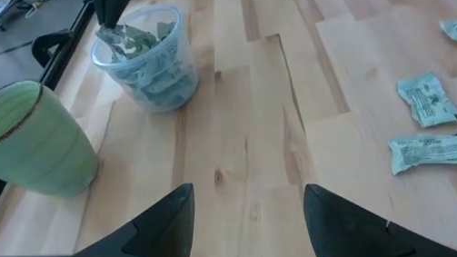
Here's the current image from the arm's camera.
<question>Which gripper side, right or left, should face the cup for a sideways push, as the camera sees it?</question>
<answer>Left</answer>
<question>Which direction, left or right, in the image should the cup be carried to place it onto the small pale green paper sachet seen at (417, 150)?</question>
<answer>Right</answer>
